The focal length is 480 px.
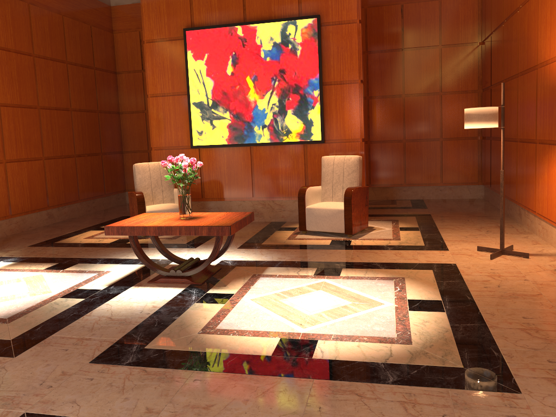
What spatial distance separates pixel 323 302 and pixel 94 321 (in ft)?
5.46

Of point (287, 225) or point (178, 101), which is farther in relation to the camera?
point (178, 101)

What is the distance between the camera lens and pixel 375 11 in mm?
8497

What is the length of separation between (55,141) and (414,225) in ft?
19.1

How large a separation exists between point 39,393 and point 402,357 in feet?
6.31

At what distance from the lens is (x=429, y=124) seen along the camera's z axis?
851 cm

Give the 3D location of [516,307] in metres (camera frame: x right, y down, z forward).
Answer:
(1.65, 0.82, 3.33)

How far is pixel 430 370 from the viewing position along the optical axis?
2515 millimetres

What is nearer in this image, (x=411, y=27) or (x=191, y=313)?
(x=191, y=313)

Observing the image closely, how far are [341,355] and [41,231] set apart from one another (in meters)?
5.91

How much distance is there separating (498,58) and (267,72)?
3348 mm

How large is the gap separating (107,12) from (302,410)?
925 cm

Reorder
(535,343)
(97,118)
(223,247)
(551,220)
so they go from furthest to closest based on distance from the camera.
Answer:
(97,118) → (551,220) → (223,247) → (535,343)

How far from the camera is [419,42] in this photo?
27.5ft

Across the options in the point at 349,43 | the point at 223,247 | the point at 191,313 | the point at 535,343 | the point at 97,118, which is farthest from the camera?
the point at 97,118

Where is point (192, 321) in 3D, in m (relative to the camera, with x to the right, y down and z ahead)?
(-0.59, 0.92, 3.34)

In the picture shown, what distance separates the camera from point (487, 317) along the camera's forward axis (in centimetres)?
318

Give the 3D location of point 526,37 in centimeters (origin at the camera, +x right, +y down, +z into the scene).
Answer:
(287, -175, 556)

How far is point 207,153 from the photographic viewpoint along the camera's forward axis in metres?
7.18

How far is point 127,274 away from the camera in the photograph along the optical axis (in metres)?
4.61

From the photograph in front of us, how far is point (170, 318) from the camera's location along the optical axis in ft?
11.2

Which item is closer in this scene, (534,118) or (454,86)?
(534,118)

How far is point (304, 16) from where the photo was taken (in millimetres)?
6568
